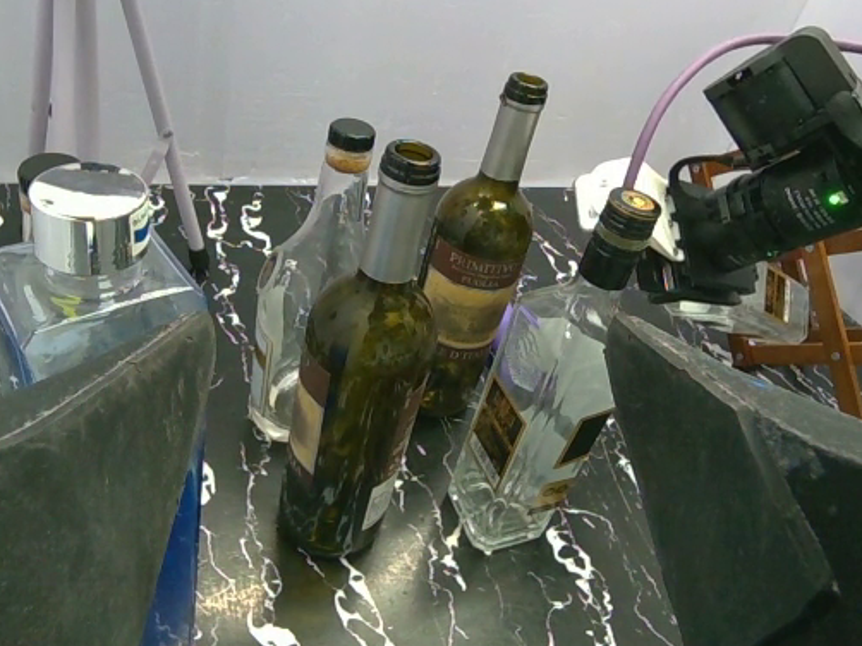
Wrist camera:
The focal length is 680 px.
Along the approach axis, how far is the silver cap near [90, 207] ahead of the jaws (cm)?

approx. 5.7 cm

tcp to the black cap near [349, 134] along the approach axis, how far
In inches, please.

approx. 9.0 in

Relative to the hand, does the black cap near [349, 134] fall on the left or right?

left

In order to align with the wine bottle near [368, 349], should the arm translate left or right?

left

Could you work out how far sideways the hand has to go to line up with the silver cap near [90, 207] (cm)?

9.8 cm left

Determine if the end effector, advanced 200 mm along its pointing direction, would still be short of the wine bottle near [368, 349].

no

